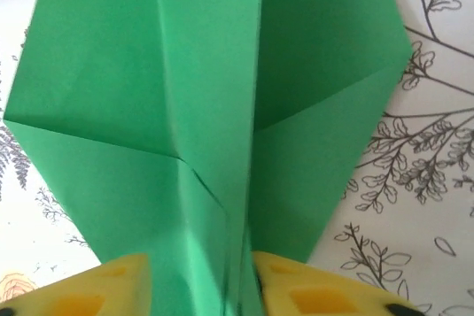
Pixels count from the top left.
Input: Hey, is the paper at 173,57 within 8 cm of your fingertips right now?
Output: Yes.
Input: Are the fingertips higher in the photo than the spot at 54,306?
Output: Yes.
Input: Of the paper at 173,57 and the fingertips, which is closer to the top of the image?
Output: The paper at 173,57.
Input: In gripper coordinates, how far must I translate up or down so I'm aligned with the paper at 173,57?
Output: 4.9 cm up.
